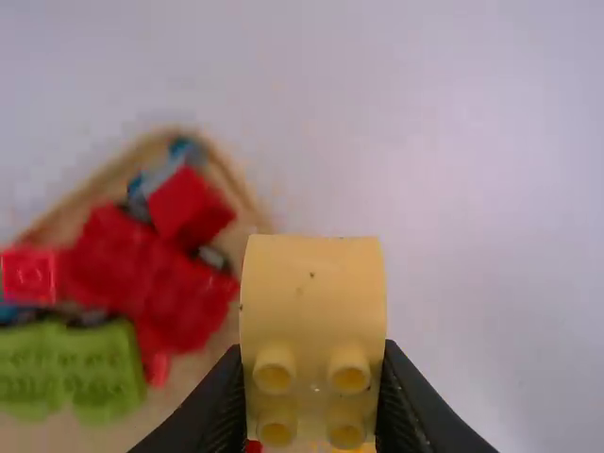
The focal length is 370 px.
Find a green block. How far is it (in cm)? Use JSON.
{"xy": [99, 365], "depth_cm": 20.5}
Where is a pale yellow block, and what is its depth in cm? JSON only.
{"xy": [313, 311], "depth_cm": 7.9}
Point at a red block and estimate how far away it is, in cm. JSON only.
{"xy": [190, 212], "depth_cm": 19.2}
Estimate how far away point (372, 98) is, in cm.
20.9
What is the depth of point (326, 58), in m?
0.21
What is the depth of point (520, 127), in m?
0.21
